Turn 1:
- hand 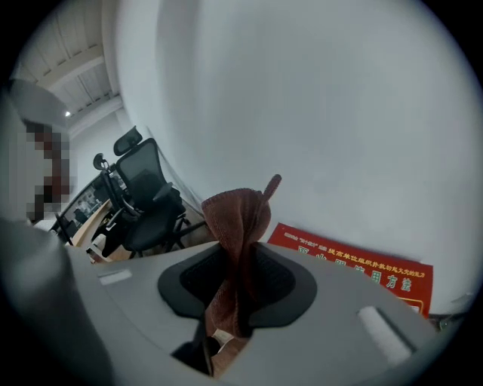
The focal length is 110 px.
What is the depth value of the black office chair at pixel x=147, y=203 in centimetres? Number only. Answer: 77.3
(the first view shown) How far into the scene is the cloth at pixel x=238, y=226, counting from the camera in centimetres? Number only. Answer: 9.5
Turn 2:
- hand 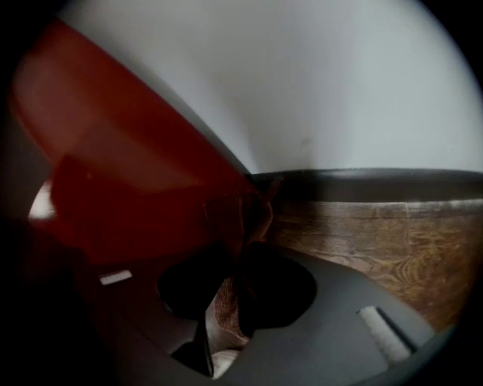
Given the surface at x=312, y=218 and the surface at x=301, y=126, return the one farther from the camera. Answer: surface at x=312, y=218
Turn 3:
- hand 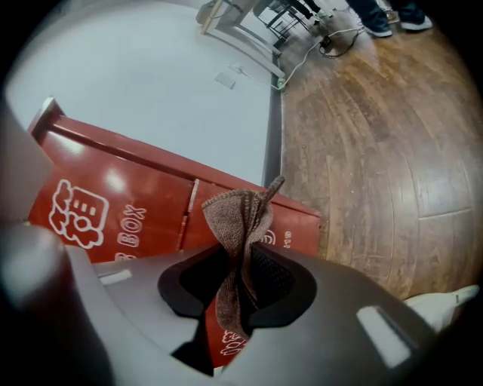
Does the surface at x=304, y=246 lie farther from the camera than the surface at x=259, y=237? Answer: Yes
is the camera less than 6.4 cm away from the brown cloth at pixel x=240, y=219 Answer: No
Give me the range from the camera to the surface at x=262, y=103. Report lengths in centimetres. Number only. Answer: 49.2
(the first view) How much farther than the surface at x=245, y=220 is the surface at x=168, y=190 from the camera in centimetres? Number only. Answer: 50.0
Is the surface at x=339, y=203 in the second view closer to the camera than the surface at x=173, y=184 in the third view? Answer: No
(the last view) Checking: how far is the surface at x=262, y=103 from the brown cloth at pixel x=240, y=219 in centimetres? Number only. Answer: 62.2
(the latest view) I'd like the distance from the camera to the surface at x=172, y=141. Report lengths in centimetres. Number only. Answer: 26.8
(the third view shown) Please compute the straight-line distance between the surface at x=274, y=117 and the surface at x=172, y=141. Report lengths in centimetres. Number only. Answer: 49.7
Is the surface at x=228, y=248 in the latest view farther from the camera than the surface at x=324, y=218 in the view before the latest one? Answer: No
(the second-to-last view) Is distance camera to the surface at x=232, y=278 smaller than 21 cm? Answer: Yes
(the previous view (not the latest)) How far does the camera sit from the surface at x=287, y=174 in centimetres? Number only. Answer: 15.8
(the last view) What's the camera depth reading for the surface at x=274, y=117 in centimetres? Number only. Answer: 51.4
